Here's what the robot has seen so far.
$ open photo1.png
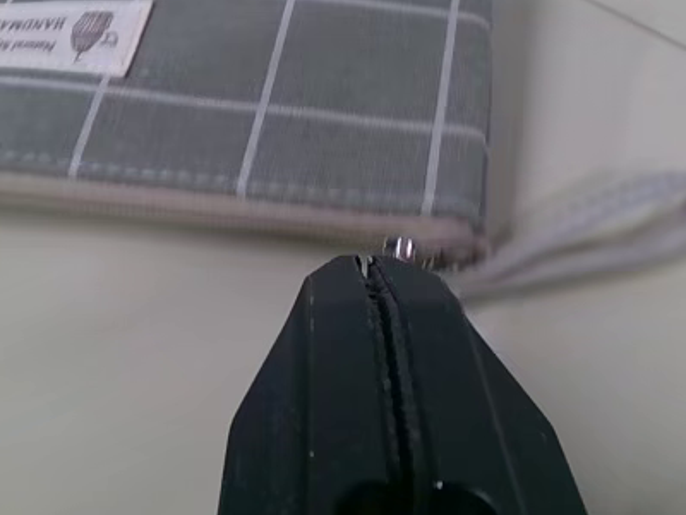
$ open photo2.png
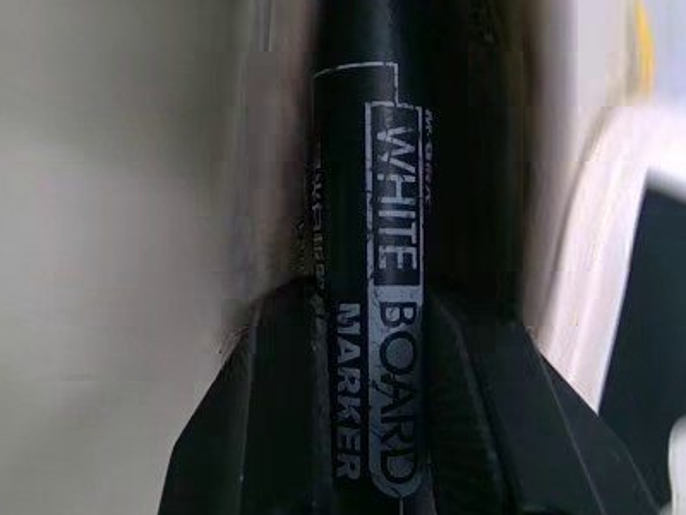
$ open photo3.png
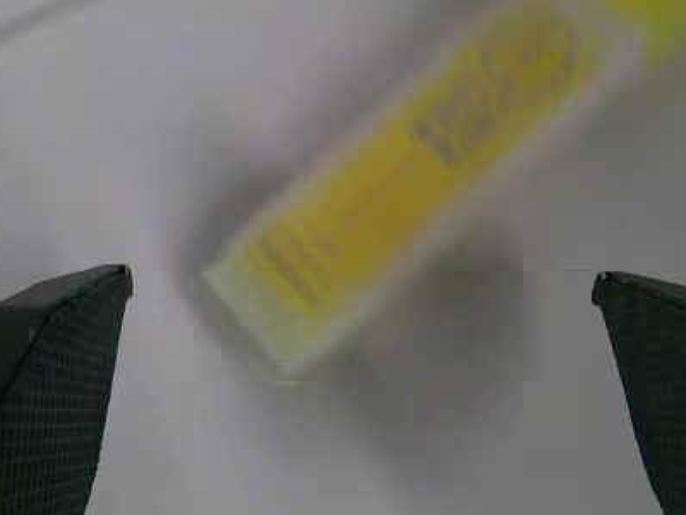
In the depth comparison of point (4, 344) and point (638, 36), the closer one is point (4, 344).
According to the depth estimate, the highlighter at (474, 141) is 0.11 meters from the camera.
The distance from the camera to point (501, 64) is 0.11 meters.
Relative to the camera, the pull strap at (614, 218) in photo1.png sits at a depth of 0.14 meters.
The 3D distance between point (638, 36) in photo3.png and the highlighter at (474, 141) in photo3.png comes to 0.03 meters.
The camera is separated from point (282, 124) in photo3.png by 0.13 meters.
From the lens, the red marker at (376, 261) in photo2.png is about 0.09 meters away.
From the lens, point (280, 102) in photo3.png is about 0.13 meters away.
